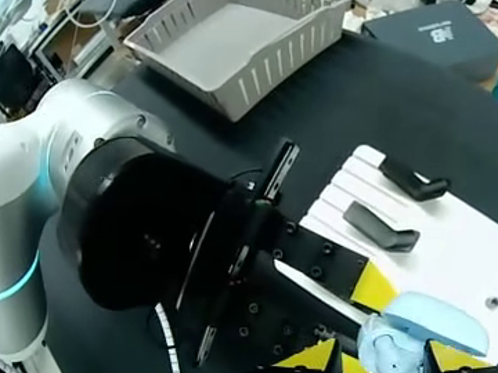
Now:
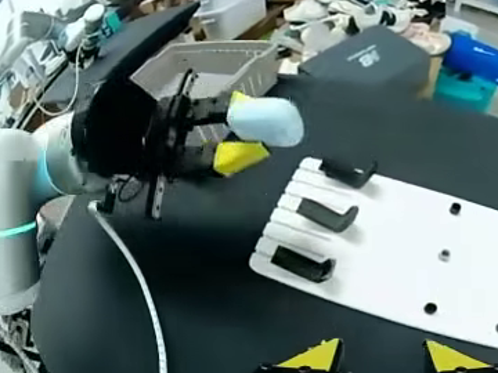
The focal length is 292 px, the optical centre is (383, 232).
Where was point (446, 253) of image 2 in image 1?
[495, 301]
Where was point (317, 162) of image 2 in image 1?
[378, 156]
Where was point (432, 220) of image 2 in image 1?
[489, 259]
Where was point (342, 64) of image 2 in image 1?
[412, 33]
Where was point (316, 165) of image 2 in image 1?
[376, 160]
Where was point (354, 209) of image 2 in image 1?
[414, 233]
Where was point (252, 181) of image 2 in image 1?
hidden
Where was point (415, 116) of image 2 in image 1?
[493, 126]
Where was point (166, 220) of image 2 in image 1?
hidden
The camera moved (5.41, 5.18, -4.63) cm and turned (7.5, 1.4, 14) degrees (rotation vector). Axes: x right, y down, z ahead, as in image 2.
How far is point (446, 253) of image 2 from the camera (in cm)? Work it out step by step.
Match in image 1: (495, 301)
Lens distortion: too large to triangulate
Depth: about 30.4 cm
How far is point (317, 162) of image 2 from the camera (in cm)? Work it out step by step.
Match in image 1: (378, 156)
Lens distortion: small
Corrected for the turn = (378, 156) rotated by (-7.5, -1.4, -14) degrees = (358, 199)
Parallax in x = 358 - 317 = 41 px
Pixels from centre = 358 - 383 = -25 px
Depth = (focal length * move right - pixels from centre * move ahead) / parallax = (292 * 5.41 - (-25) * (-4.63)) / 41 = (1579.72 - 115.75) / 41 = 1463.97 / 41 = 35.7 cm
